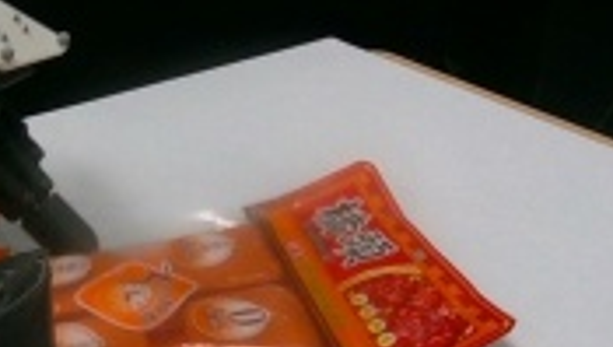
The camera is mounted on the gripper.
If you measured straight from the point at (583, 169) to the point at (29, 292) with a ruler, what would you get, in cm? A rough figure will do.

roughly 51 centimetres

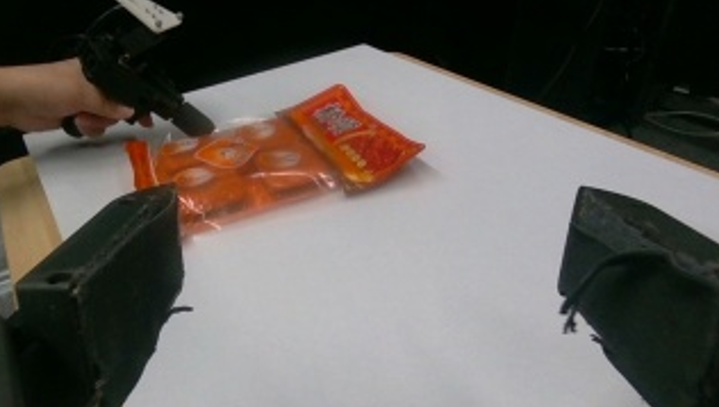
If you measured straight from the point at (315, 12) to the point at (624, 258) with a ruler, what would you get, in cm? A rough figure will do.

roughly 152 centimetres

